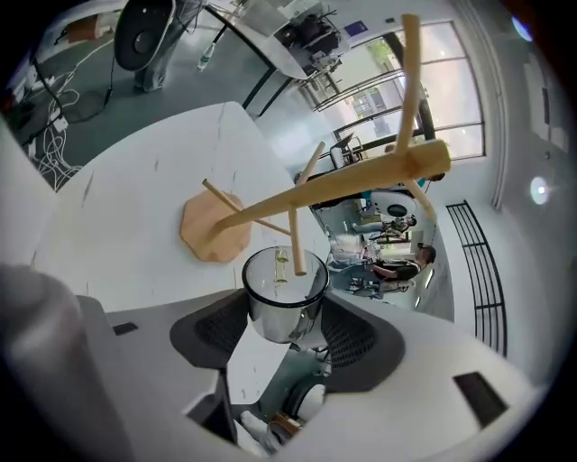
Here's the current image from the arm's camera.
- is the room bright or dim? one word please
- bright
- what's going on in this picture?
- a gripper is holding a clear cup next to a wooden peg stand on a white table, with a busy room and some people in the background.
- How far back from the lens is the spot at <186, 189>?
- Its depth is about 24.2 cm.
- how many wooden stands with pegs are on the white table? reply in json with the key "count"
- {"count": 1}
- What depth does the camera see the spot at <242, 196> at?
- 34.0 cm.
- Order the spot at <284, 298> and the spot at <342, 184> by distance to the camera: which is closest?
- The spot at <284, 298> is closer to the camera.
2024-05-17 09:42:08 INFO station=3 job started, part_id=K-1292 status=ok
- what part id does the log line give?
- the part id in the log line is K-1292.
